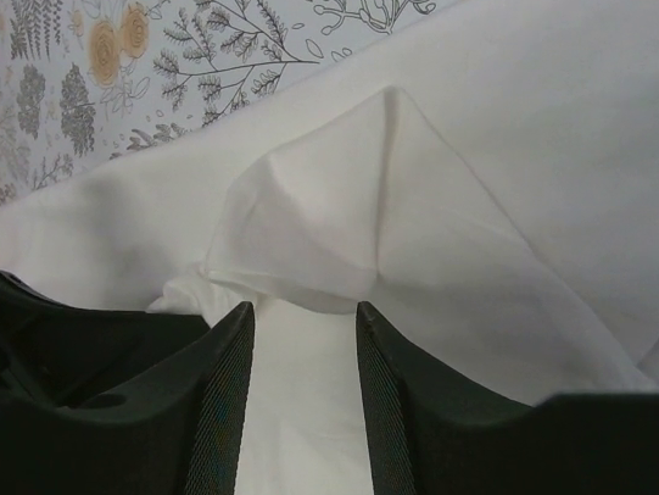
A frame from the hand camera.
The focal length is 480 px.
**Please verify whether the lens is less than 1.7 inches from point (233,445). True or false?**
False.

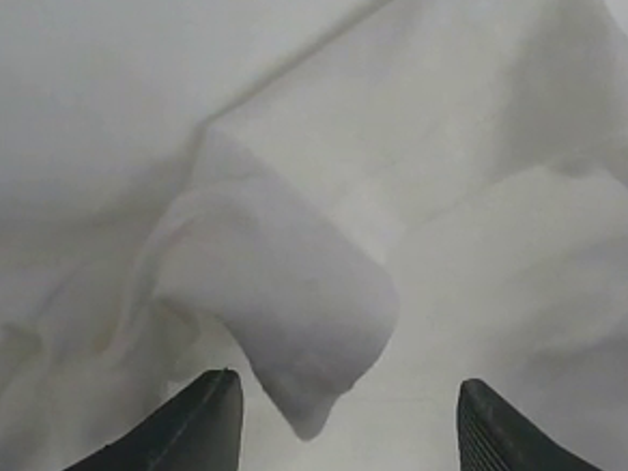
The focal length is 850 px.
**Please verify whether the lens is less than 4 inches from point (472,153). True or false?**
False.

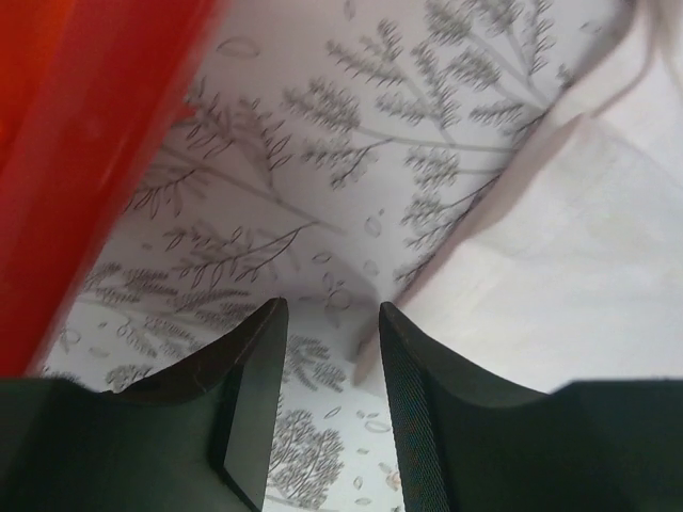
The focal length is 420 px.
**Please verify whether the lens is less than 2.6 inches from point (449,345). True or false?**
False.

